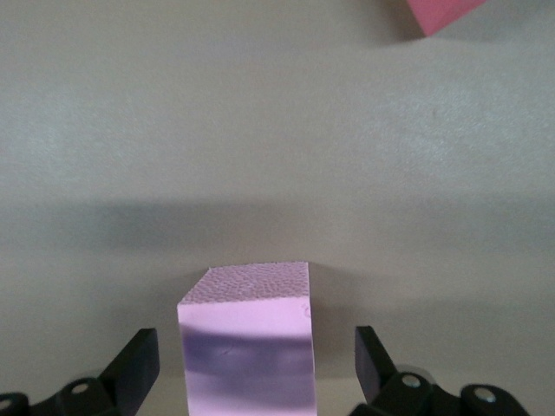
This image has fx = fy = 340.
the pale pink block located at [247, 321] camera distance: 5.4 in.
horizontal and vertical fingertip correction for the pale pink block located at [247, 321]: 0.1 in to the left; 0.7 in up.
